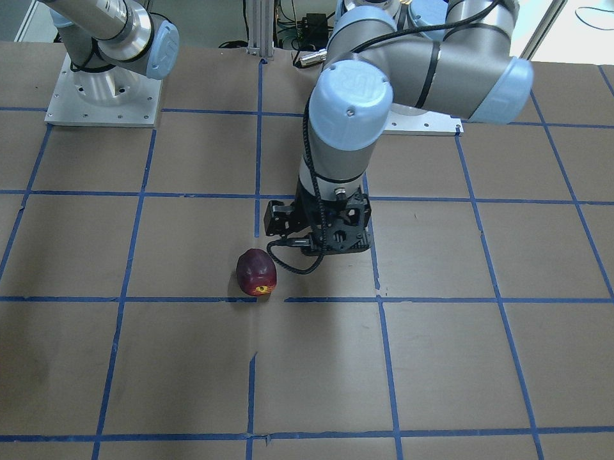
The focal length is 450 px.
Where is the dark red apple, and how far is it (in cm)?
(256, 269), 80.4 cm
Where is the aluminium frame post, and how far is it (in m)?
(259, 13), 1.090 m
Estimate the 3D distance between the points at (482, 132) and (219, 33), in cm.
163.9
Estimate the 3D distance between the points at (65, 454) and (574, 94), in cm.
140.1
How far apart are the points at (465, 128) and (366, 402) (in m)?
0.706
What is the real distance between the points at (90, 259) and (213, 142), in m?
0.376
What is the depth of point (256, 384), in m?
0.775
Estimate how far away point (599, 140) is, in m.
1.097
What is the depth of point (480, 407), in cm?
77.0
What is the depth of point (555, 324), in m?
0.859
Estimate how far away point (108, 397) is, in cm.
75.2
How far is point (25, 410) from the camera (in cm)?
73.8
